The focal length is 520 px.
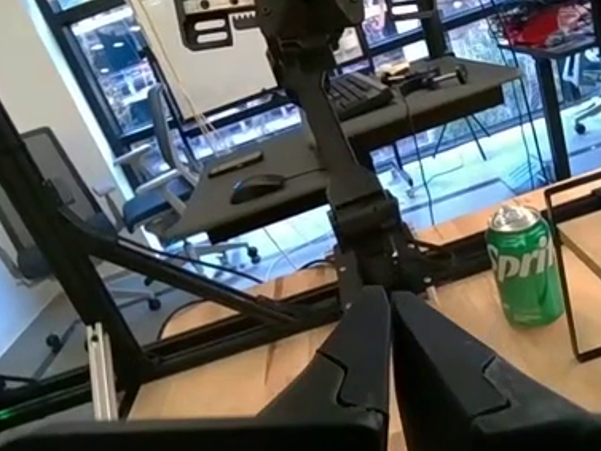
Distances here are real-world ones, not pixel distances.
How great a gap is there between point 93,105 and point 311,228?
5.765ft

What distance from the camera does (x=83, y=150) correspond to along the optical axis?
3335 millimetres

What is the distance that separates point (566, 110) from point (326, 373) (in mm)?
3546

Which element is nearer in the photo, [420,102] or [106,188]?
[420,102]

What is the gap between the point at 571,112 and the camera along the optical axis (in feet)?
10.204

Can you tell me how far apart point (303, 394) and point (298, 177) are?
106.4 cm

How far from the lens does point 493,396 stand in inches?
2.39

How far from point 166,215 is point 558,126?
2.133 m

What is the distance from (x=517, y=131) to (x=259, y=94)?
5.591 ft

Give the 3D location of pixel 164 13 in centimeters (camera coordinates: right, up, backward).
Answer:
(-80.8, 127.8, -317.9)

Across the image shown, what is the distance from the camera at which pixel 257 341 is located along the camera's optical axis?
27.86 inches

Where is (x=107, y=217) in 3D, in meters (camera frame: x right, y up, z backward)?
(-1.103, 0.047, -3.099)

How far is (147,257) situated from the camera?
0.670 meters

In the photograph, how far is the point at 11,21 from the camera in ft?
10.340

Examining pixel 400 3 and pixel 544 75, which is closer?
pixel 400 3

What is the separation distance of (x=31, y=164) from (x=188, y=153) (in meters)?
2.758

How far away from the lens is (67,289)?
667 millimetres

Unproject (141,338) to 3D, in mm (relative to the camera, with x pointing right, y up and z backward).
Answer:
(-235, -169, -799)

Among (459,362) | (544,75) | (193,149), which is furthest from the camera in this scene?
(193,149)

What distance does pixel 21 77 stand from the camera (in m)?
3.188

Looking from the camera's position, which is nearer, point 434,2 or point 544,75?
point 434,2

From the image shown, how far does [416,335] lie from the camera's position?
0.081 m

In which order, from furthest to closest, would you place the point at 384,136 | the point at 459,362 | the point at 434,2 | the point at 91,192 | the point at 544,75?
the point at 91,192 → the point at 544,75 → the point at 384,136 → the point at 434,2 → the point at 459,362
